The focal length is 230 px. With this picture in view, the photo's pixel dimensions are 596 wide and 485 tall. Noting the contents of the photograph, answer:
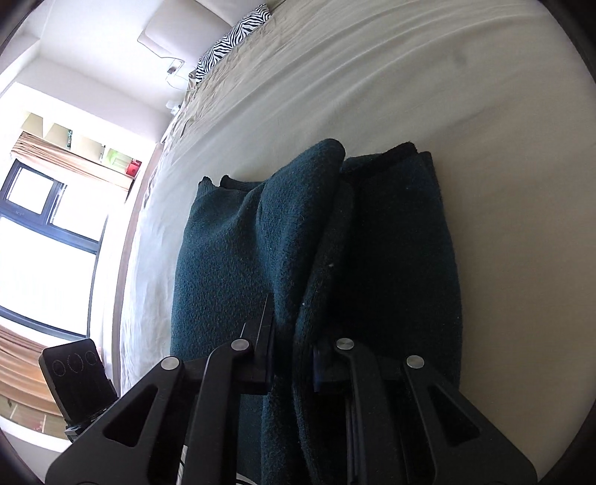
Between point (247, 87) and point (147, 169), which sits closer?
point (247, 87)

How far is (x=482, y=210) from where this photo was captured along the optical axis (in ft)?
0.328

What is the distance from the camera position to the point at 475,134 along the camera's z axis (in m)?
0.108

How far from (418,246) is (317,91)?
22.4cm

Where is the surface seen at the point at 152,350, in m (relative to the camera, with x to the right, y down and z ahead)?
(-0.273, 0.216, 0.357)

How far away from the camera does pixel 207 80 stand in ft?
2.937

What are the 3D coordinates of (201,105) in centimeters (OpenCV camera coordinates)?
(-32.2, -48.3, 68.2)

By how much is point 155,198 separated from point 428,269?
0.763 m

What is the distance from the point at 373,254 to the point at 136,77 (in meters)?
2.314

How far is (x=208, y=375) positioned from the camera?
61 mm

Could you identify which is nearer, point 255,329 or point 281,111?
point 255,329

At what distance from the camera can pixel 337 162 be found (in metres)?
0.124

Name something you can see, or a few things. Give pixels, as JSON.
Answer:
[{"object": "teal garment", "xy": [260, 243]}, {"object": "window", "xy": [37, 243]}]

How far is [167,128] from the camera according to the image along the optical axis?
5.409 feet

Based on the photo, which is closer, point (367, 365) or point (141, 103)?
point (367, 365)

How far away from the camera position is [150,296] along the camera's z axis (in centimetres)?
42.8

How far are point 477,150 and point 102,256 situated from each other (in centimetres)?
258.5

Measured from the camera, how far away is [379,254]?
0.428 ft
